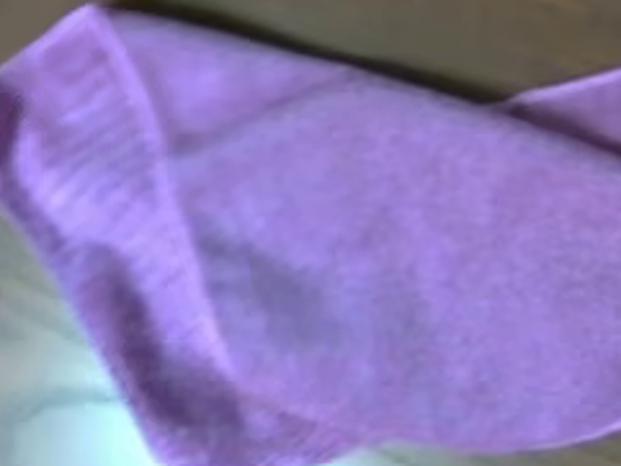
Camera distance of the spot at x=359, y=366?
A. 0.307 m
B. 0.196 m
A

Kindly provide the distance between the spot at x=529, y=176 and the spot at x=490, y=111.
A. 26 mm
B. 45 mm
A

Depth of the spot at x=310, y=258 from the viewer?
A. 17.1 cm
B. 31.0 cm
B

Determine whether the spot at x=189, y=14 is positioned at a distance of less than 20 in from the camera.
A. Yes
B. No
A

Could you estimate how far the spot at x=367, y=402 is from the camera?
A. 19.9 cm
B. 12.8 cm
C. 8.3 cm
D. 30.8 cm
D

